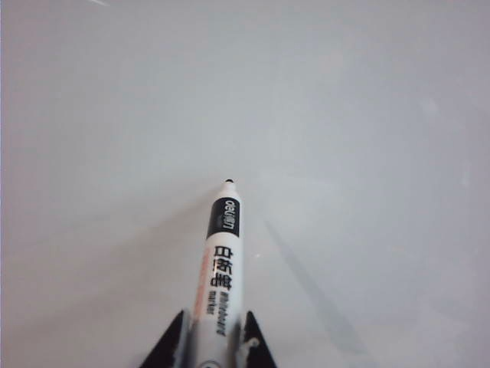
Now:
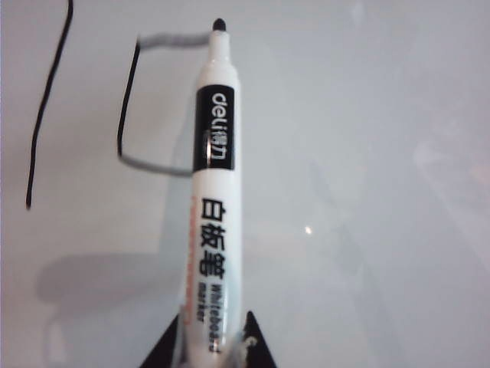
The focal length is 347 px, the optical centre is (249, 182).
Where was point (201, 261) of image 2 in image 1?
moved
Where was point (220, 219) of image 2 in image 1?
moved
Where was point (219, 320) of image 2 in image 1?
moved
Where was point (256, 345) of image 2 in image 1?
on the gripper
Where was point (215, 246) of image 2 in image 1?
moved
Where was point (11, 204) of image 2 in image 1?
hidden
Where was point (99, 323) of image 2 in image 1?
out of view
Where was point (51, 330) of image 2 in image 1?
out of view
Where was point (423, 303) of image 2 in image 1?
out of view
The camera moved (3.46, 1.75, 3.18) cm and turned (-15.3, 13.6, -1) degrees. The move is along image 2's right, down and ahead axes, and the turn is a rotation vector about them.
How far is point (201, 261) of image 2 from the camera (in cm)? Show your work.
In image 1: it moved, so can't triangulate
Depth: about 9.3 cm
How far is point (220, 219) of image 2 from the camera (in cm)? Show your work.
In image 1: it moved, so can't triangulate
Depth: about 9.7 cm
